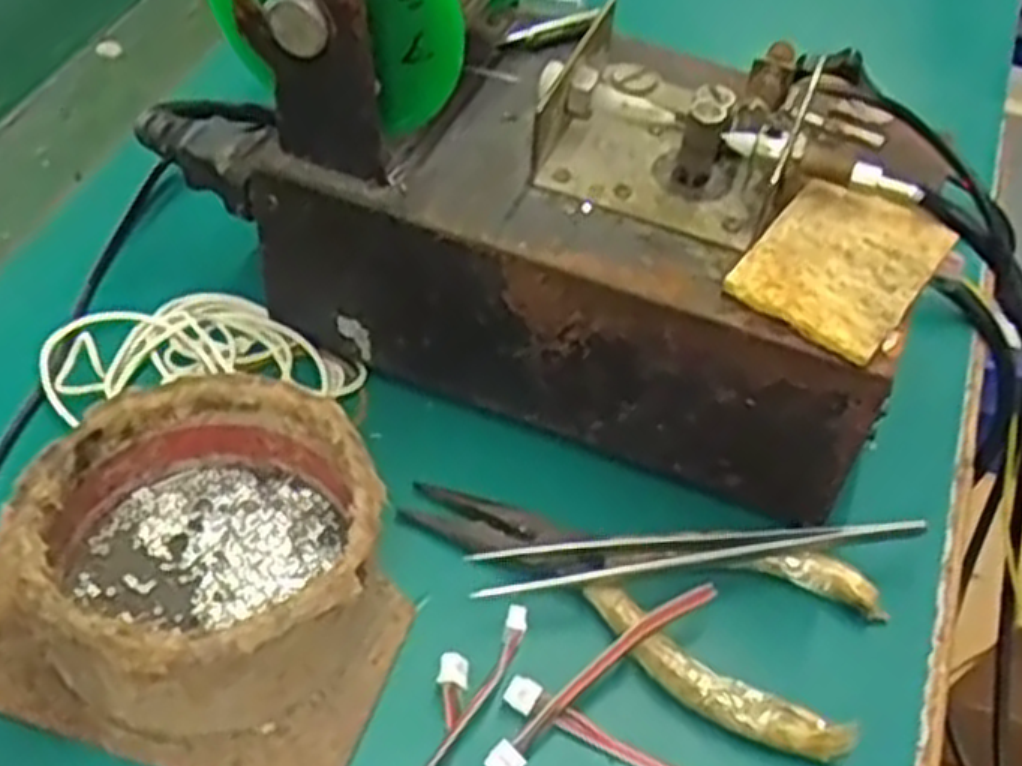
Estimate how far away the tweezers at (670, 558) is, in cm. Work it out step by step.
Opposite edges: (478, 590), (925, 520)
Real span parallel to the image plane ≈ 12.4 cm
Apparent span = √((925 − 478)² + (590 − 520)²) = 452 px
Focal length ≈ 1150 px
Depth = focal length × real span / apparent span = 1150 × 12.4 / 452 = 31.5 cm
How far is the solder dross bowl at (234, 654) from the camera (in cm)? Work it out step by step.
Opposite edges: (1, 523), (380, 523)
Real span parallel to the image plane ≈ 9.4 cm
Apparent span = 380 − 1 = 379 px
Depth = focal length × real span / apparent span = 1150 × 9.4 / 379 = 28.5 cm
